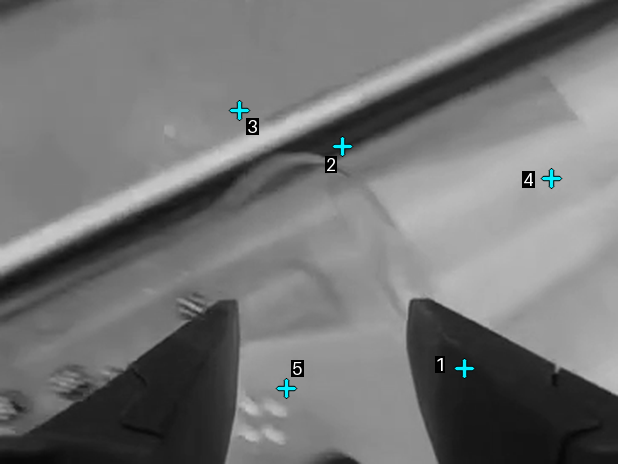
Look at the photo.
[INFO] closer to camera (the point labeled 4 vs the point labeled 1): the point labeled 1
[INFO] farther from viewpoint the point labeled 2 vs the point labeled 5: the point labeled 2
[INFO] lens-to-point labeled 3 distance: 52 inches
